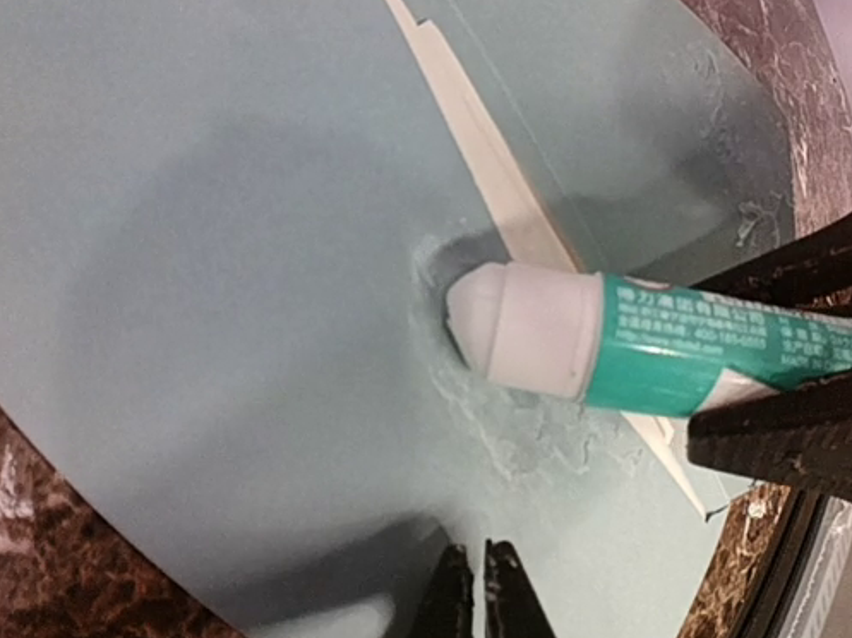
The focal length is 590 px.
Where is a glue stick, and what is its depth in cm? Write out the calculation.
Position in the image: (611, 342)
Endpoints: (665, 416), (687, 289)
Apparent size = sqrt((687 - 665)^2 + (416 - 289)^2) = 129 px
True size ≈ 2.1 cm
Depth = focal length * true size / apparent size = 590 * 2.1 / 129 = 9.6 cm
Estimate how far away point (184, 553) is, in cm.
6.7
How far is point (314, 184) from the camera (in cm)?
8.9
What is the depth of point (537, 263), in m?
0.120
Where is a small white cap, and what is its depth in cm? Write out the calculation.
Position in the image: (523, 321)
Endpoints: (449, 315), (596, 340)
Apparent size = sqrt((596 - 449)^2 + (340 - 315)^2) = 149 px
True size ≈ 2.4 cm
Depth = focal length * true size / apparent size = 590 * 2.4 / 149 = 9.5 cm
